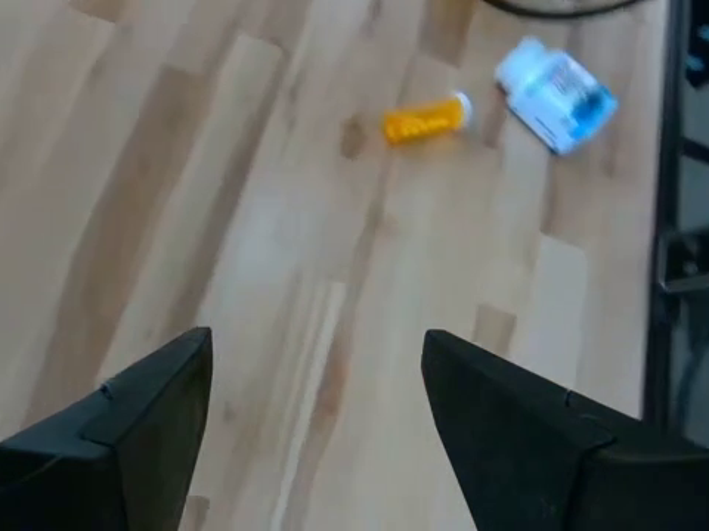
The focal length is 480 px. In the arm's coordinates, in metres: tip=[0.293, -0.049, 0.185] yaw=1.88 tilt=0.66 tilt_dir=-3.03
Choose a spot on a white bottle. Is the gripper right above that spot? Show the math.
White bottle: pixel (562, 102)
Where the gripper would land: (253, 392)
Offset right in the picture ≈ 0.222 m
Offset up in the picture ≈ 0.205 m
Picture right, in the arm's axes = (cos(yaw), sin(yaw)) = (cos(1.88), sin(1.88)) = (-0.304, 0.953)
Picture up, in the arm's axes = (-sin(yaw), cos(yaw)) = (-0.953, -0.304)
Move = offset right × picture right + offset up × picture up = 0.222 × (-0.304, 0.953) + 0.205 × (-0.953, -0.304) = (-0.263, 0.149) m
New position = tip + move = (0.293, -0.049) + (-0.263, 0.149) = (0.030, 0.100) m
Length of the move = √((-0.263)² + 0.149²) = 0.302 m
Lined up (within 0.02 m)? 0.302 ≥ 0.02, so no
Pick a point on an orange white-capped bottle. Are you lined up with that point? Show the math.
Orange white-capped bottle: pixel (409, 124)
Where the gripper would land: (253, 392)
Offset right in the picture ≈ 0.111 m
Offset up in the picture ≈ 0.190 m
Picture right, in the arm's axes = (cos(yaw), sin(yaw)) = (cos(1.88), sin(1.88)) = (-0.304, 0.953)
Picture up, in the arm's axes = (-sin(yaw), cos(yaw)) = (-0.953, -0.304)
Move = offset right × picture right + offset up × picture up = 0.111 × (-0.304, 0.953) + 0.190 × (-0.953, -0.304) = (-0.215, 0.048) m
New position = tip + move = (0.293, -0.049) + (-0.215, 0.048) = (0.078, -0.001) m
Length of the move = √((-0.215)² + 0.048²) = 0.220 m
Lined up (within 0.02 m)? 0.220 ≥ 0.02, so no
